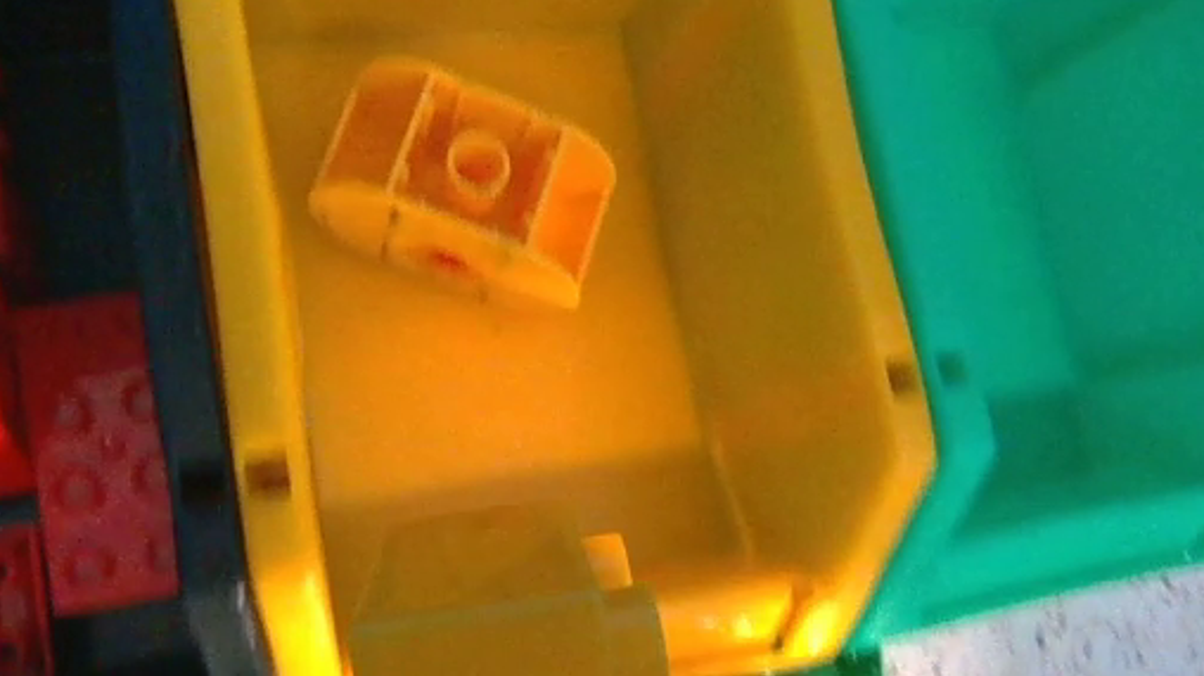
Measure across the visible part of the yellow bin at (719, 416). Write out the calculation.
Physical size ≈ 11.9 cm
Opposite edges: (215, 300), (873, 213)
Size in the image = √((873 - 215)² + (300 - 213)²) = 664 px
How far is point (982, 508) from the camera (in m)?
0.219
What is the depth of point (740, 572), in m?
0.204
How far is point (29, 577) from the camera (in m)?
0.185
